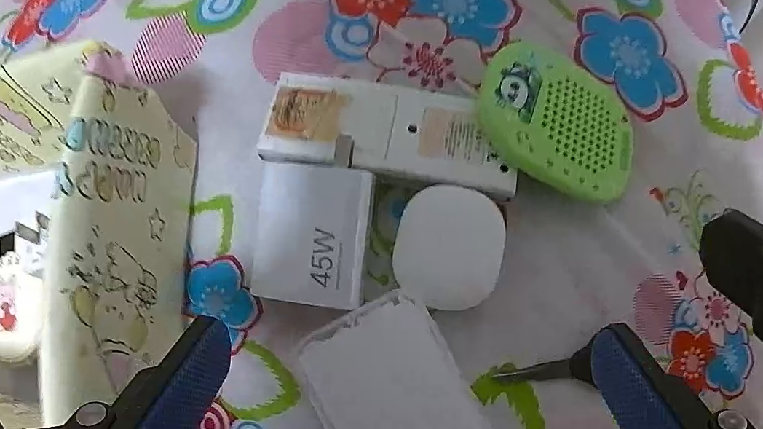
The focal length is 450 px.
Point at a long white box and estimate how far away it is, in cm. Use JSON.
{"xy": [389, 141], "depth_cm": 20.2}
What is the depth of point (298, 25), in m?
0.25
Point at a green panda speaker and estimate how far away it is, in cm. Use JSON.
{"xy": [557, 121], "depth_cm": 20.6}
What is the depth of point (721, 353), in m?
0.19
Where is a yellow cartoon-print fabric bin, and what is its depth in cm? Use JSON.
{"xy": [113, 225], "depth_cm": 13.2}
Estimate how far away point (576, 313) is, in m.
0.20
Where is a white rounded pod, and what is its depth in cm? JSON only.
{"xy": [449, 247], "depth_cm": 19.0}
